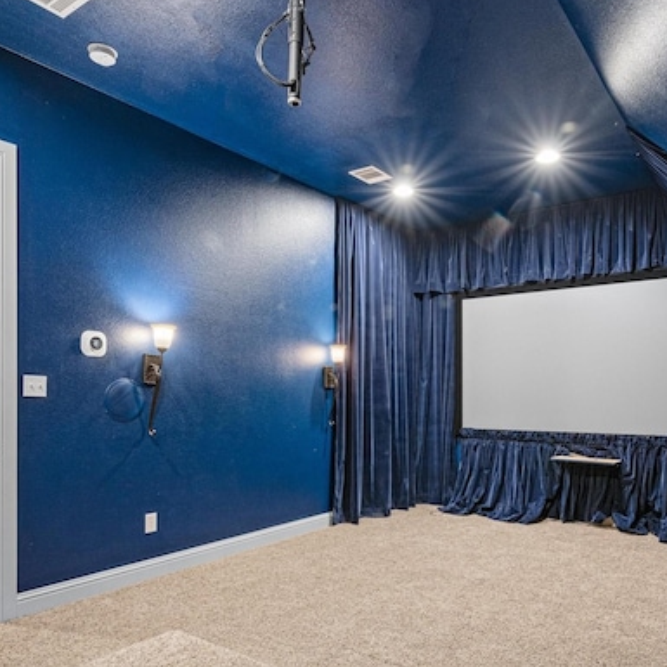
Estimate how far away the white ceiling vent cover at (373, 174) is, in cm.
455.9
